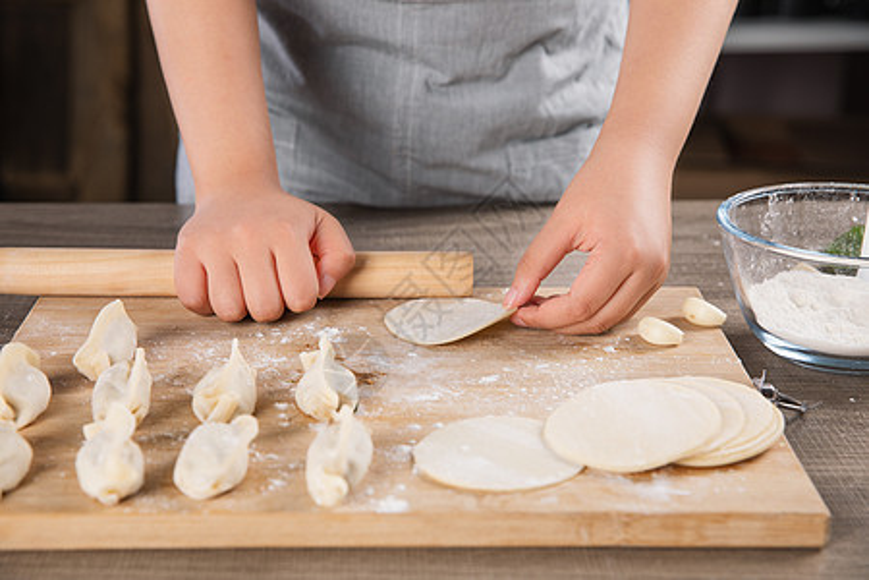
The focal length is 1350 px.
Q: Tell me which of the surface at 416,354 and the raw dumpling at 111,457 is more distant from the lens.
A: The surface at 416,354
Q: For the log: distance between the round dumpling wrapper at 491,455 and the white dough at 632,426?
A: Approx. 0.078 m
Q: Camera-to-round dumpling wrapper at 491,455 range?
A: Approx. 0.696 m
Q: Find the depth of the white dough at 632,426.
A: Approx. 0.713 m
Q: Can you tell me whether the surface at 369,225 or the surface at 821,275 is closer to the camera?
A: The surface at 821,275
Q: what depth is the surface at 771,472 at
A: Approx. 0.695 m
